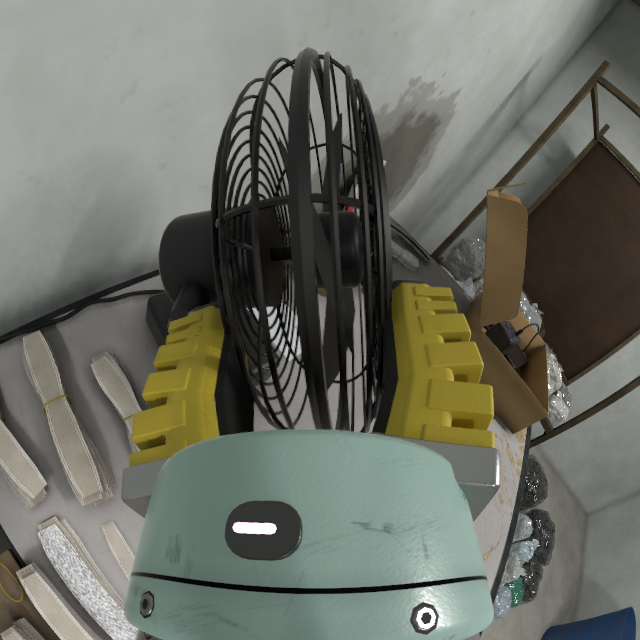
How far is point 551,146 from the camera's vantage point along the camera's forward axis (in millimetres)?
1283

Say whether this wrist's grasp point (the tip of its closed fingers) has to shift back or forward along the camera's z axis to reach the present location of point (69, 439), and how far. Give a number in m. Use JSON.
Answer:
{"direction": "forward", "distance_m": 0.067}

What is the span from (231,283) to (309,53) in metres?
0.097

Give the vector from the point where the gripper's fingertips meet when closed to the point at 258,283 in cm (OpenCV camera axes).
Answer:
(-1.2, -1.7, -3.9)

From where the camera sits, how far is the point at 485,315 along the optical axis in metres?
0.495

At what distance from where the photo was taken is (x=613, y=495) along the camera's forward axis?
1627mm

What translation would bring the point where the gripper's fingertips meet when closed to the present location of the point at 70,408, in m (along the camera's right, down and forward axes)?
(-0.203, 0.065, 0.082)

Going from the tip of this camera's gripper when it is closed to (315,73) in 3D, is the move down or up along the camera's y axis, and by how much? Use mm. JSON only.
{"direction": "up", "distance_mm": 144}

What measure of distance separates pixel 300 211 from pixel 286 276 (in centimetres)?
16.5

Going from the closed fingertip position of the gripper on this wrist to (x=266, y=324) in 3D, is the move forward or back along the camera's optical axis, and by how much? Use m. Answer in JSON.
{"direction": "back", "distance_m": 0.035}

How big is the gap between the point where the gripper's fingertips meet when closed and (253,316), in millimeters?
51

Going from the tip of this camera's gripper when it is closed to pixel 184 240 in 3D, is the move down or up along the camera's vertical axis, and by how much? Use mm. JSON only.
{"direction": "up", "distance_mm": 51}

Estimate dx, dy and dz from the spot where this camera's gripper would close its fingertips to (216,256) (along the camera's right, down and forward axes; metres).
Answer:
(-0.029, -0.028, -0.024)

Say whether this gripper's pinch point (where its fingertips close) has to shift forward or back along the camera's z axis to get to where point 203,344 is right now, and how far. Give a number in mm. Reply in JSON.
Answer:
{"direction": "back", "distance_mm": 22}

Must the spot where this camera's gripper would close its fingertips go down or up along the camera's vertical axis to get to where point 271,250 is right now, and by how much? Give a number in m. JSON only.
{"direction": "up", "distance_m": 0.048}

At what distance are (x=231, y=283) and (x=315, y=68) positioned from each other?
121mm

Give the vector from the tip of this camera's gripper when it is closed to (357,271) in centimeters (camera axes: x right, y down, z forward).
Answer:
(2.3, -3.3, 4.5)

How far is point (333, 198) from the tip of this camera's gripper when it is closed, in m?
0.059

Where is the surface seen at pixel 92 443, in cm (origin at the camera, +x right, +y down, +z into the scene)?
(-19.9, 10.8, 21.5)

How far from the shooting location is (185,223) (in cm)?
16.3
